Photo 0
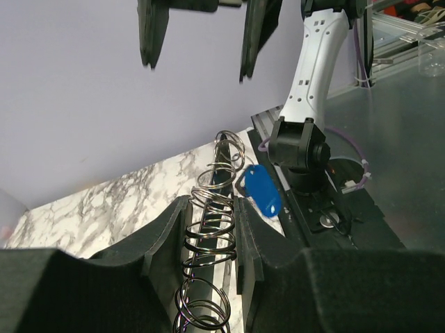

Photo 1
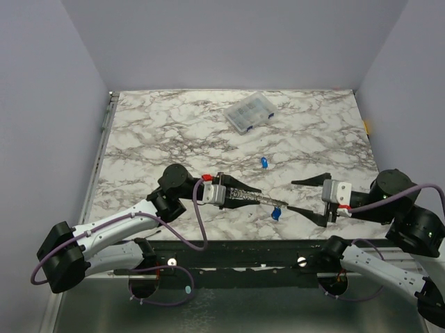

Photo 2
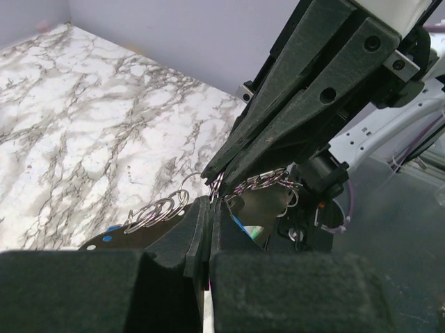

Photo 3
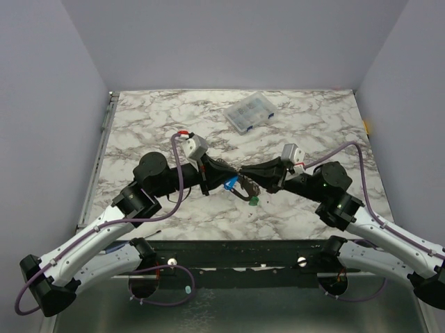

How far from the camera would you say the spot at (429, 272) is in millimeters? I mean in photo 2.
562
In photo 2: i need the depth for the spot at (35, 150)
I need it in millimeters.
500
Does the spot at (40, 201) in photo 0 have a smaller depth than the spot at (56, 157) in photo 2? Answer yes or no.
No.
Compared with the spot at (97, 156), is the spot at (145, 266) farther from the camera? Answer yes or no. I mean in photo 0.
No.
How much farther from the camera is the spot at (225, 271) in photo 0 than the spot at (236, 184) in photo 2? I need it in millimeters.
290
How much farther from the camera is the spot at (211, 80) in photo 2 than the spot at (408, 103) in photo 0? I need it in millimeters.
211
